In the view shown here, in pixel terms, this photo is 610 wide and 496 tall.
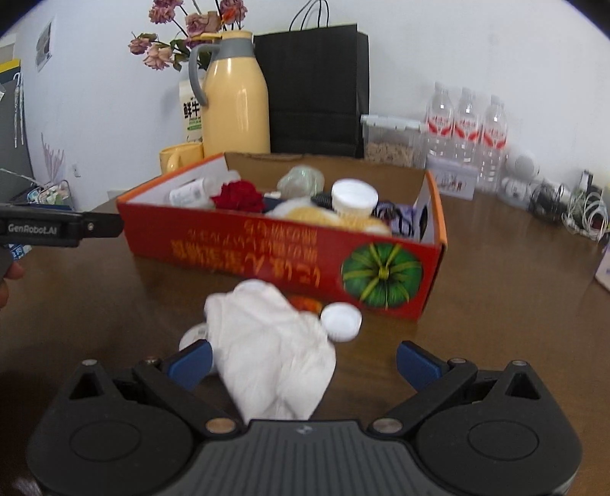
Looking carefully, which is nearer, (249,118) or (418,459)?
(418,459)

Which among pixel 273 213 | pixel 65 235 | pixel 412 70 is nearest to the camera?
pixel 65 235

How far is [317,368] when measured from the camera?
16.0cm

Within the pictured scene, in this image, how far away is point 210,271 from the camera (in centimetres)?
26.0

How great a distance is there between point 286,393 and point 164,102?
3.289 ft

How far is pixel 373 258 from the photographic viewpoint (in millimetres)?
190

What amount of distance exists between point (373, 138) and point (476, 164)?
230 mm

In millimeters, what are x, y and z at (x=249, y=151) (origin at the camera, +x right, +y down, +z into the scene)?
(-108, -235, 497)

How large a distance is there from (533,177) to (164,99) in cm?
108.3

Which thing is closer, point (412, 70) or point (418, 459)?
point (418, 459)

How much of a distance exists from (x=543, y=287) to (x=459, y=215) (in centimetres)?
19.2

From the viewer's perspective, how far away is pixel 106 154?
38.84 inches

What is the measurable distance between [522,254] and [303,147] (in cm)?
46.7

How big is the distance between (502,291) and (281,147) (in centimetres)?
52.4

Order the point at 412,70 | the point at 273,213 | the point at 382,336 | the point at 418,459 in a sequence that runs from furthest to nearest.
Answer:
the point at 412,70
the point at 273,213
the point at 382,336
the point at 418,459

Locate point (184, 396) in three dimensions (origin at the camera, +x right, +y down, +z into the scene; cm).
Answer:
(-3.2, 3.2, 6.6)

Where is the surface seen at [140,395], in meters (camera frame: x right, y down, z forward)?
(-0.053, 0.038, 0.074)

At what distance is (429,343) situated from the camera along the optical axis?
0.630 ft

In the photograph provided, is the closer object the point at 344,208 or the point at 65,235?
the point at 65,235

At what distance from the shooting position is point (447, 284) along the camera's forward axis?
0.822 ft

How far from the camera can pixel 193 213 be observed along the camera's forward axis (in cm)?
22.1

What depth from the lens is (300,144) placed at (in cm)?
56.4

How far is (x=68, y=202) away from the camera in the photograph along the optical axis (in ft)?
4.192
